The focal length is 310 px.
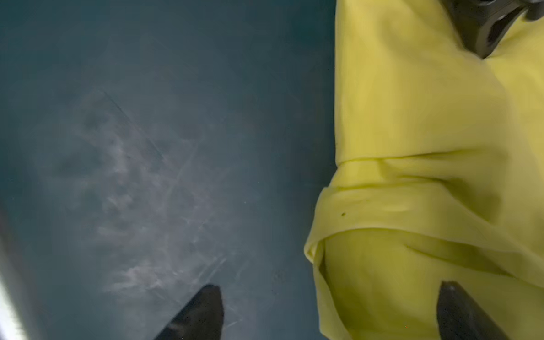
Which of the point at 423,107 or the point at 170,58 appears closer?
the point at 423,107

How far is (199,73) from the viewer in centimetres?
21.9

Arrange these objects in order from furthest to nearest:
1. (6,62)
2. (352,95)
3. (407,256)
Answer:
(6,62), (352,95), (407,256)

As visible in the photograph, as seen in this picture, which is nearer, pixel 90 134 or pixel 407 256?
pixel 407 256

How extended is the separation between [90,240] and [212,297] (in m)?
0.15

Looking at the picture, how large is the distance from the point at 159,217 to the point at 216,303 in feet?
0.42

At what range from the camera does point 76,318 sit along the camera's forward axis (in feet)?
0.71

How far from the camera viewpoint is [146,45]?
0.22 metres

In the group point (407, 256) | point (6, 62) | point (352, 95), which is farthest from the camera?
point (6, 62)

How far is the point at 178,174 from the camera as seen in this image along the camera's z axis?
219mm

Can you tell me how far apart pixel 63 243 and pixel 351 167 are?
0.18 meters

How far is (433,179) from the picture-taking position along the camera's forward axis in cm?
15.1

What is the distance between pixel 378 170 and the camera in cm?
16.0

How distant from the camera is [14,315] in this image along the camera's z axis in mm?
213

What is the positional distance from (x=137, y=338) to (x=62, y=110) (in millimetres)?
142

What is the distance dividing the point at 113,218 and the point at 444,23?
0.25m

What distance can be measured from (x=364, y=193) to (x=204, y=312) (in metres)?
0.09

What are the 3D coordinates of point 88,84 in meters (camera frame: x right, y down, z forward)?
(-0.116, -0.053, 0.215)

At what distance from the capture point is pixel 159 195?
8.62 inches

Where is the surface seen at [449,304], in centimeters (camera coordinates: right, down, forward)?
(5.2, 3.6, 8.8)

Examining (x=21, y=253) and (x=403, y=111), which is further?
(x=21, y=253)

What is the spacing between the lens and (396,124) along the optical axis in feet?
0.52

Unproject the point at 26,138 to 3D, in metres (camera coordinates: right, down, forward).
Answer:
(-0.148, -0.020, 0.214)
